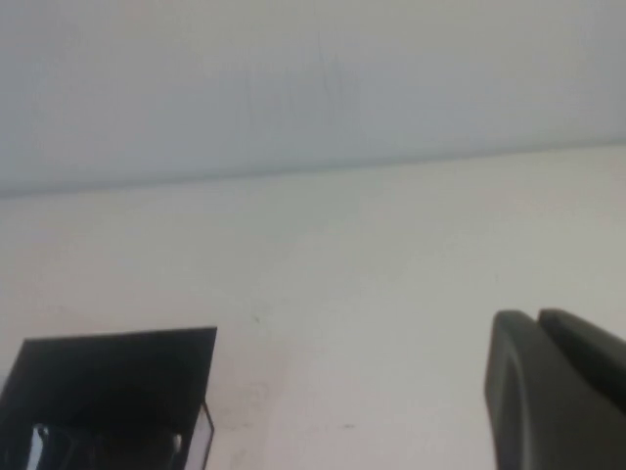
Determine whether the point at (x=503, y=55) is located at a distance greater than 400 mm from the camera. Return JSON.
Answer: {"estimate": true}
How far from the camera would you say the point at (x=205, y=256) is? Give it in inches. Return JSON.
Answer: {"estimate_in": 26.9}
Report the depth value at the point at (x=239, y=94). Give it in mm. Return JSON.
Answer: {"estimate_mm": 758}
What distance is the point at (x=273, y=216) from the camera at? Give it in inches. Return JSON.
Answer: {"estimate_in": 29.1}
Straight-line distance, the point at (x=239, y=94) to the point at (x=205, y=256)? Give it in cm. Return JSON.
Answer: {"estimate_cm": 22.1}
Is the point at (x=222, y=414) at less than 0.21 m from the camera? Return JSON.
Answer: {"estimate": false}
